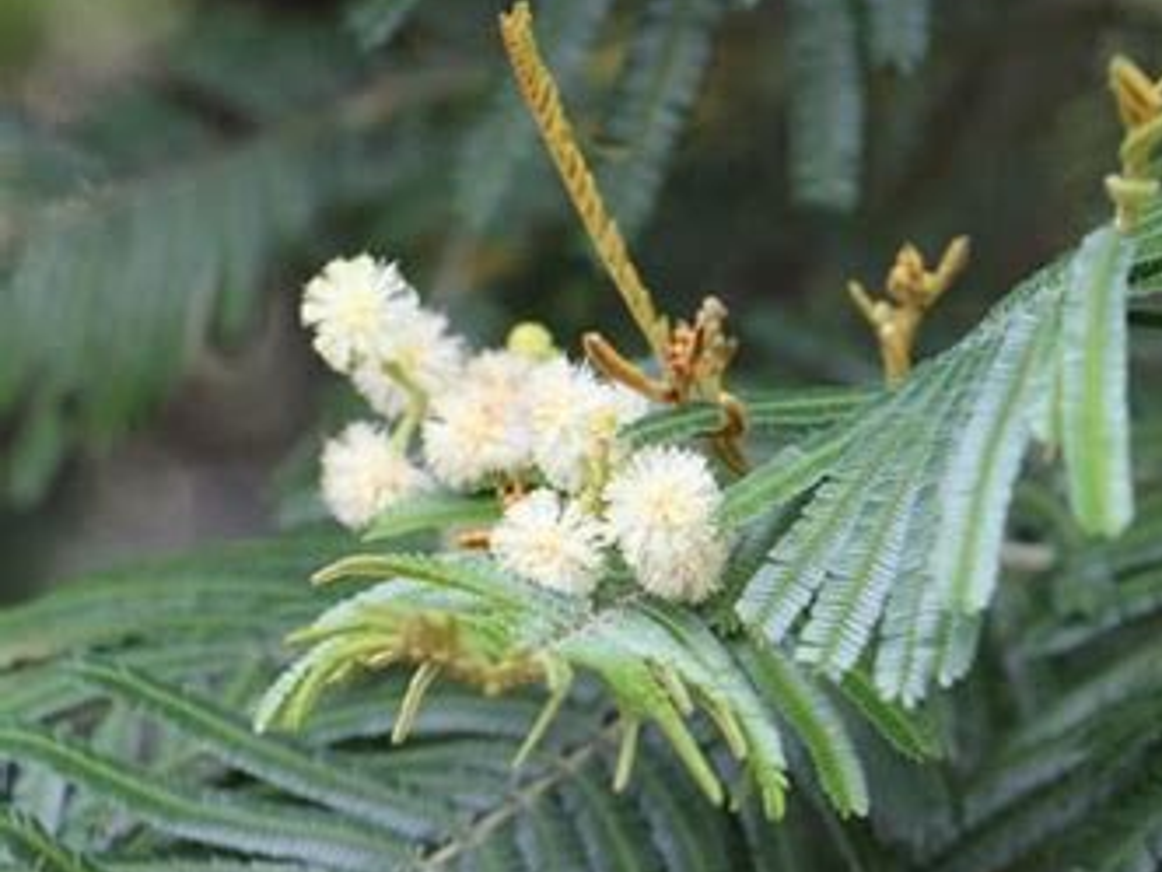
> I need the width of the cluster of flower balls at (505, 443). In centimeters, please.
About 1.3 centimetres
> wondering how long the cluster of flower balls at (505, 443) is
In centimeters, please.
About 2.4 centimetres
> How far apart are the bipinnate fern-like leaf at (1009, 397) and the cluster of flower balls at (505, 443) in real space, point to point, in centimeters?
About 3.1 centimetres
